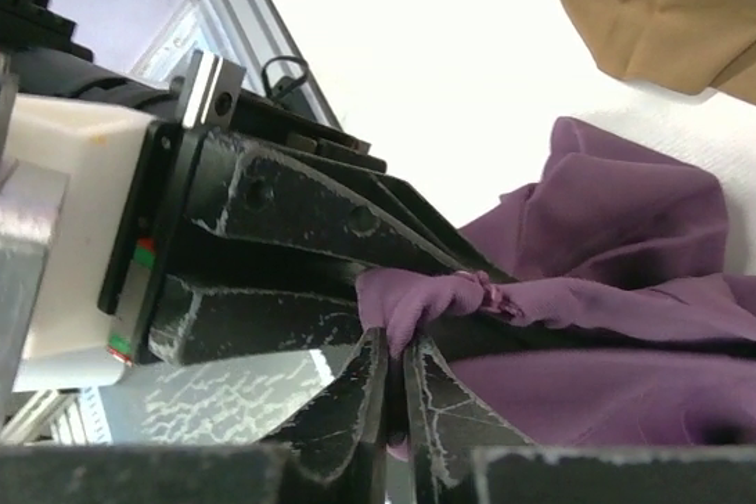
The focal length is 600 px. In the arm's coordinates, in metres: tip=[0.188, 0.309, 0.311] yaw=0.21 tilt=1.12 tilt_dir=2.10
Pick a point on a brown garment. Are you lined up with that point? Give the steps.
Brown garment: at (745, 15)
Spot straight below the gripper: (471, 340)
Error right in the image ≈ 0.075 m
Error up in the image ≈ 0.192 m
Image right, in the arm's axes = (cos(yaw), sin(yaw)) = (cos(0.21), sin(0.21)) = (0.978, 0.208)
Image up, in the arm's axes = (-sin(yaw), cos(yaw)) = (-0.208, 0.978)
Move = error right × image right + error up × image up = 0.075 × (0.978, 0.208) + 0.192 × (-0.208, 0.978) = (0.033, 0.203) m
Target = tip + move = (0.188, 0.309) + (0.033, 0.203) = (0.221, 0.512) m
Length of the move = √(0.033² + 0.203²) = 0.206 m
Lined up (within 0.02 m)? 0.206 ≥ 0.02, so no
